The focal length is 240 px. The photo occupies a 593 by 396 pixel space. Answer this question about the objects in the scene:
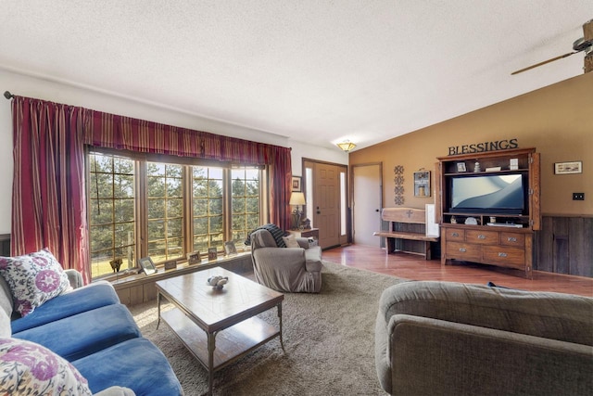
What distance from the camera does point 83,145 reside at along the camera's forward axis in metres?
2.55

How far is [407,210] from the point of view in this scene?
5188 mm

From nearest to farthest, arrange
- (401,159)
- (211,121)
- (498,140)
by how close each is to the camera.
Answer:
(211,121), (498,140), (401,159)

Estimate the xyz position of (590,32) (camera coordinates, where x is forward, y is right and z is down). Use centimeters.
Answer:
(226, 272, -153)

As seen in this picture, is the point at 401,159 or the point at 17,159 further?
the point at 401,159

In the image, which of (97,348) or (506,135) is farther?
(506,135)

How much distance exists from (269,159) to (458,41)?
9.70 ft

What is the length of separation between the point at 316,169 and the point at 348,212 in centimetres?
160

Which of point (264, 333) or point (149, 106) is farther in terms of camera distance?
point (149, 106)

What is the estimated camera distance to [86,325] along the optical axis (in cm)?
153

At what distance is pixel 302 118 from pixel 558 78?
3.84m

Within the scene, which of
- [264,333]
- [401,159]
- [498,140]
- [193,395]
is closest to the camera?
[193,395]

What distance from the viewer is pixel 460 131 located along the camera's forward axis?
4699 mm

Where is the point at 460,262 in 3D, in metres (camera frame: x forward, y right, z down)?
(4.47, 3.02, 1.19)

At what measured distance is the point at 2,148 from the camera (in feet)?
7.24

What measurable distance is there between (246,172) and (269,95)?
5.06ft

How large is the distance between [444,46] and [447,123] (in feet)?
9.32

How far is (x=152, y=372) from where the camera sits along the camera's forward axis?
116 cm

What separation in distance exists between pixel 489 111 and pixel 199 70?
16.0ft

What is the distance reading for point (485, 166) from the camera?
4336mm

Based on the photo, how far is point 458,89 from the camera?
11.4 feet

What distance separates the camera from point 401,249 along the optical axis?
5.36 metres

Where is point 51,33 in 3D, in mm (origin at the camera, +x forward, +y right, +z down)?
(1801, -1812, -1212)
